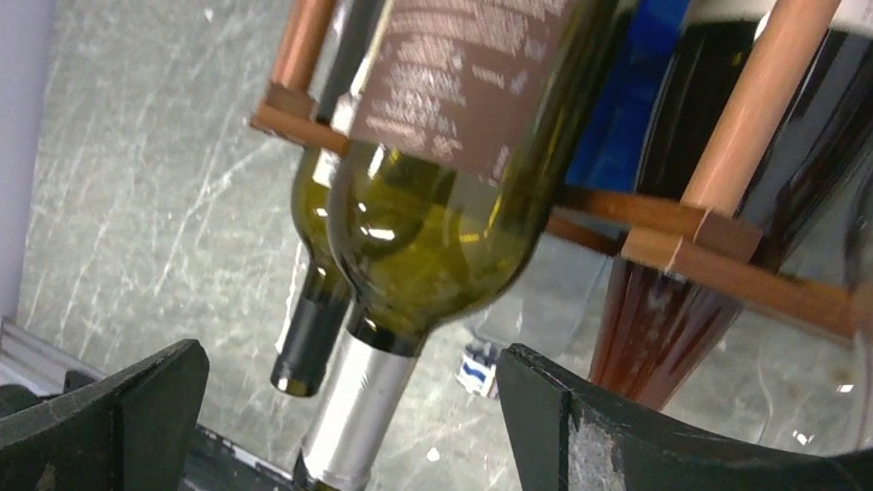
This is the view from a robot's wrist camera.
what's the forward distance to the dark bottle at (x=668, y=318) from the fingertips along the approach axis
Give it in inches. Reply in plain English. The axial distance from the jaws to the dark bottle at (x=668, y=318) is 1.6 in.
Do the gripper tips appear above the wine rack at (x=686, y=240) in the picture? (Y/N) N.
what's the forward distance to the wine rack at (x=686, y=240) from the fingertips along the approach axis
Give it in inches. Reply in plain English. The axial distance from the jaws to the wine rack at (x=686, y=240) is 0.4 in.
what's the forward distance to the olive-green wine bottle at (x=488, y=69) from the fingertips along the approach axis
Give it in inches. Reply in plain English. The axial distance from the jaws to the olive-green wine bottle at (x=488, y=69) is 2.1 in.
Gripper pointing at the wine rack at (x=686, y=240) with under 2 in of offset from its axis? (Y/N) N
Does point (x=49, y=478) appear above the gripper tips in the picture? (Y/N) N.
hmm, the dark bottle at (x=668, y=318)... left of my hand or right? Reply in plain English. The side of the gripper that the dark bottle at (x=668, y=318) is on is the right.
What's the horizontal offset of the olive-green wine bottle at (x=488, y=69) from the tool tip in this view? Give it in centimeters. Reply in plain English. Lining my fingers up with the olive-green wine bottle at (x=488, y=69) takes a sideways move of 3.7 cm to the right.
